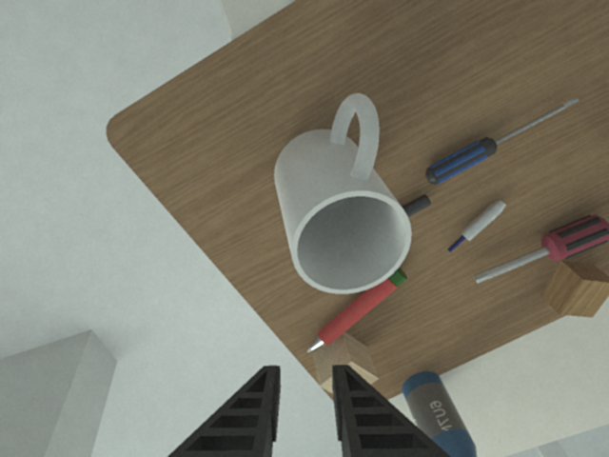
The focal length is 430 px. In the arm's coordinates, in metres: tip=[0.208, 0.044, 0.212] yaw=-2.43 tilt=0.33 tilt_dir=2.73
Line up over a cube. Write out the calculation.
Cube: pixel (343, 354)
Going straight down, the gripper lands at: (261, 145)
Offset right in the image ~ 0.059 m
Offset up in the image ~ -0.188 m
Image right, in the arm's axes = (cos(yaw), sin(yaw)) = (cos(-2.43), sin(-2.43)) = (-0.757, -0.653)
Image up, in the arm's axes = (-sin(yaw), cos(yaw)) = (0.653, -0.757)
Move = offset right * image right + offset up * image up = 0.059 * (-0.757, -0.653) + (-0.188) * (0.653, -0.757) = (-0.167, 0.104) m
New position = tip + move = (0.208, 0.044) + (-0.167, 0.104) = (0.041, 0.148) m
Length of the move = sqrt((-0.167)**2 + 0.104**2) = 0.197 m
Lined up before moving (within 0.02 m)? 0.197 >= 0.02, so no
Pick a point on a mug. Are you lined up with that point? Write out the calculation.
Mug: pixel (348, 226)
Going straight down, the gripper lands at: (261, 145)
Offset right in the image ~ 0.055 m
Offset up in the image ~ -0.050 m
Image right, in the arm's axes = (cos(yaw), sin(yaw)) = (cos(-2.43), sin(-2.43)) = (-0.757, -0.653)
Image up, in the arm's axes = (-sin(yaw), cos(yaw)) = (0.653, -0.757)
Move = offset right * image right + offset up * image up = 0.055 * (-0.757, -0.653) + (-0.050) * (0.653, -0.757) = (-0.074, 0.002) m
New position = tip + move = (0.208, 0.044) + (-0.074, 0.002) = (0.134, 0.046) m
Length of the move = sqrt((-0.074)**2 + 0.002**2) = 0.074 m
Lined up (within 0.02 m)? 0.074 >= 0.02, so no
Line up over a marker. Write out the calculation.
Marker: pixel (358, 309)
Going straight down, the gripper lands at: (261, 145)
Offset right in the image ~ 0.073 m
Offset up in the image ~ -0.149 m
Image right, in the arm's axes = (cos(yaw), sin(yaw)) = (cos(-2.43), sin(-2.43)) = (-0.757, -0.653)
Image up, in the arm's axes = (-sin(yaw), cos(yaw)) = (0.653, -0.757)
Move = offset right * image right + offset up * image up = 0.073 * (-0.757, -0.653) + (-0.149) * (0.653, -0.757) = (-0.153, 0.065) m
New position = tip + move = (0.208, 0.044) + (-0.153, 0.065) = (0.055, 0.109) m
Length of the move = sqrt((-0.153)**2 + 0.065**2) = 0.166 m
Lined up before moving (within 0.02 m)? 0.166 >= 0.02, so no
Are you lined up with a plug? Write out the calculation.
Plug: pixel (480, 223)
Going straight down, the gripper lands at: (261, 145)
Offset right in the image ~ 0.172 m
Offset up in the image ~ -0.074 m
Image right, in the arm's axes = (cos(yaw), sin(yaw)) = (cos(-2.43), sin(-2.43)) = (-0.757, -0.653)
Image up, in the arm's axes = (-sin(yaw), cos(yaw)) = (0.653, -0.757)
Move = offset right * image right + offset up * image up = 0.172 * (-0.757, -0.653) + (-0.074) * (0.653, -0.757) = (-0.179, -0.056) m
New position = tip + move = (0.208, 0.044) + (-0.179, -0.056) = (0.029, -0.012) m
Length of the move = sqrt((-0.179)**2 + (-0.056)**2) = 0.188 m
Lined up (within 0.02 m)? 0.188 >= 0.02, so no
